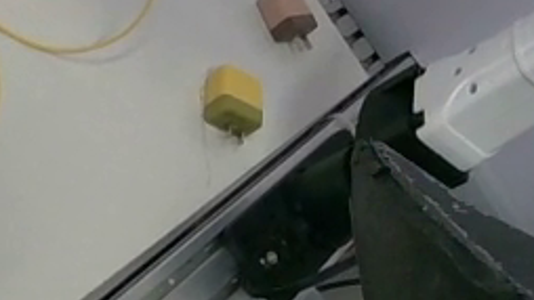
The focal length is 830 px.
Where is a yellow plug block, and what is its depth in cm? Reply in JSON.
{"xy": [234, 103], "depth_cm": 63.5}
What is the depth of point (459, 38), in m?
0.85
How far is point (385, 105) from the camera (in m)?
0.57
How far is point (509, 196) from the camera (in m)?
0.88
